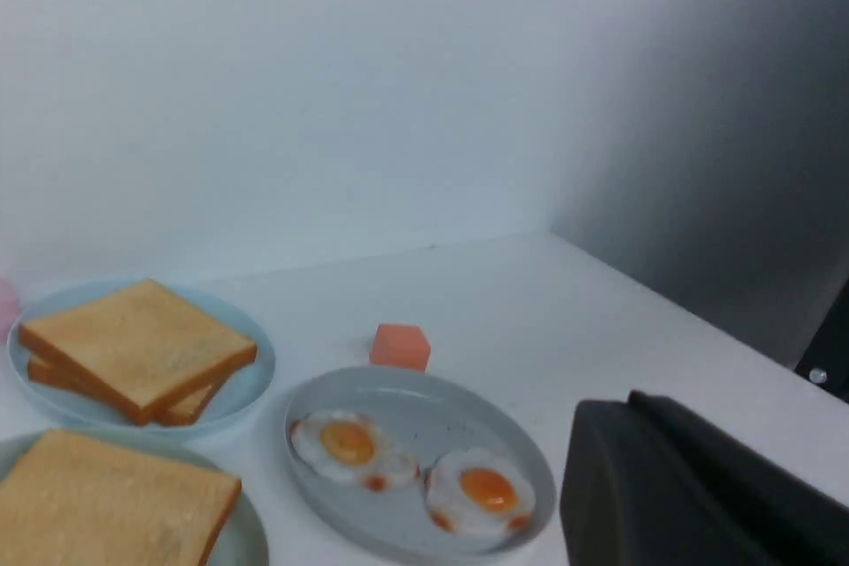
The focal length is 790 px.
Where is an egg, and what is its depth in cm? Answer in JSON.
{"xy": [340, 441], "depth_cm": 54.4}
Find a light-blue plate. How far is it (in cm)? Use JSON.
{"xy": [67, 406], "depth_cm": 52.2}
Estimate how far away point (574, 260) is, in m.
0.988
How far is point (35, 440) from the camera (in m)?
0.463
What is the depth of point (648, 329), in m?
0.856
